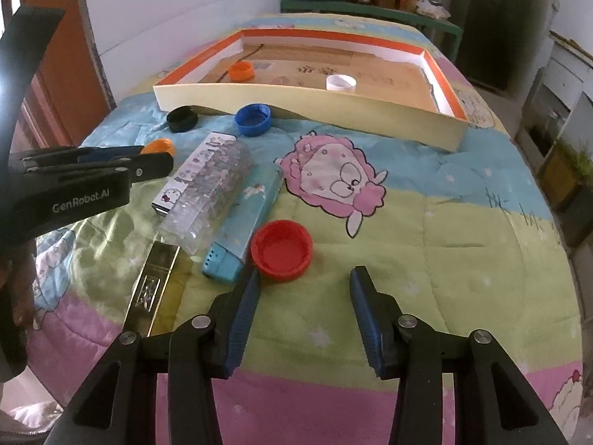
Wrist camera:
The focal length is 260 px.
Looking at the picture, what's the actual width of the red cap? Round it.
3 cm
farther from camera: the red cap or the gold bar-shaped box?
the red cap
